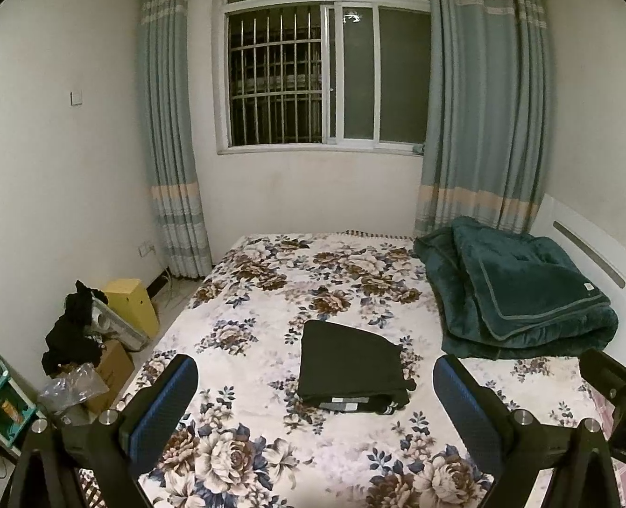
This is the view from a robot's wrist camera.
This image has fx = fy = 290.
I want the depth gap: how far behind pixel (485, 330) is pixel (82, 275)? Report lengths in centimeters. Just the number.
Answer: 51.3
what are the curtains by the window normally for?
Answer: They're used to block light and give privacy.
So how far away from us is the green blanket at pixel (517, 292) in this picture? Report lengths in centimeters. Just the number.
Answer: 75.8
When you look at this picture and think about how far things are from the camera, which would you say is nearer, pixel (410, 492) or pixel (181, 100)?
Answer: pixel (410, 492)
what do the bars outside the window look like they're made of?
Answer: metal
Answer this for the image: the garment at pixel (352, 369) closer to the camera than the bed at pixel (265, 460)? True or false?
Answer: false
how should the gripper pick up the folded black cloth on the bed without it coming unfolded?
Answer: pinch all layers together, lift slowly
